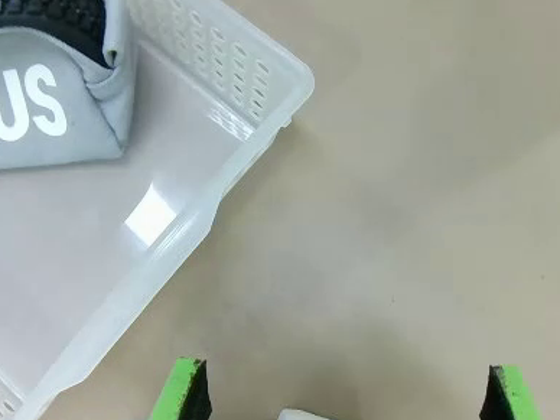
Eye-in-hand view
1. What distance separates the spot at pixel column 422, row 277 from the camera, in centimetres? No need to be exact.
~24 cm.
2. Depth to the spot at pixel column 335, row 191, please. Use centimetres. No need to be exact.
~25 cm.
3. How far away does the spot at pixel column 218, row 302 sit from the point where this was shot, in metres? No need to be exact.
~0.24 m.
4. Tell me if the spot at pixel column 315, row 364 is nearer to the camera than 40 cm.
Yes.
